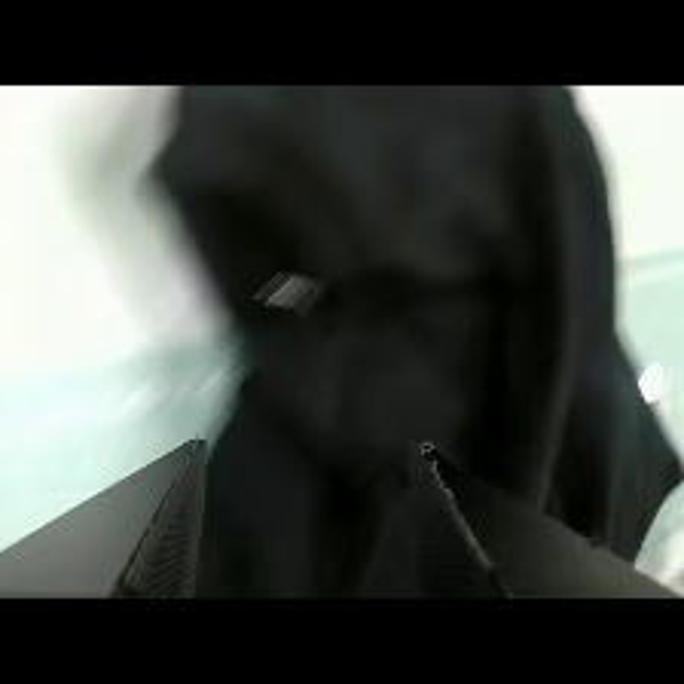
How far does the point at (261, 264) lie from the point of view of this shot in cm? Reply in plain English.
Its depth is about 29.7 cm.
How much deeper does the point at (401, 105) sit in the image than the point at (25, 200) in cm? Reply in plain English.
Depth difference is 11.3 cm.
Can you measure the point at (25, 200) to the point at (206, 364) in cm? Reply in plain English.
Around 9.0 cm.
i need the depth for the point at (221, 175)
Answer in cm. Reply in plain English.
Maybe 28.0 cm.
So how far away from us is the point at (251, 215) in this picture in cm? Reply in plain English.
Roughly 29.2 cm.
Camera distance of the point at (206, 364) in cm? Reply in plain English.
28.6 cm or so.
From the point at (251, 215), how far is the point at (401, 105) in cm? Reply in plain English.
10.5 cm or so.
